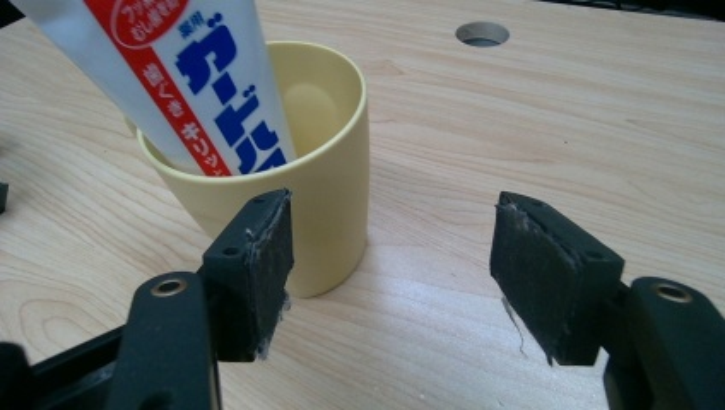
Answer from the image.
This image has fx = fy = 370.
1. For this photo, is the leaning toothpaste tube at pixel (x=183, y=77) or the yellow cup at pixel (x=324, y=205) closer to the camera?
leaning toothpaste tube
2. How far is it from the yellow cup at pixel (x=324, y=205) over to the leaning toothpaste tube at pixel (x=183, y=77), in cm? No need to be exact.
6
3. What's the depth to the spot at pixel (x=539, y=67), in cm? No need to be exact.
31
4. Let me check the distance from the spot at pixel (x=170, y=105) to the spot at pixel (x=683, y=173). Answer in cm. No need to be exact.
28
5. which is deeper the spot at pixel (x=269, y=175) or the spot at pixel (x=683, y=173)
spot at pixel (x=683, y=173)
6. Identify the one closer to the camera: the spot at pixel (x=33, y=332) or the spot at pixel (x=289, y=380).
spot at pixel (x=289, y=380)
7. The spot at pixel (x=170, y=105) — depth, in cm? No need to be exact.
11
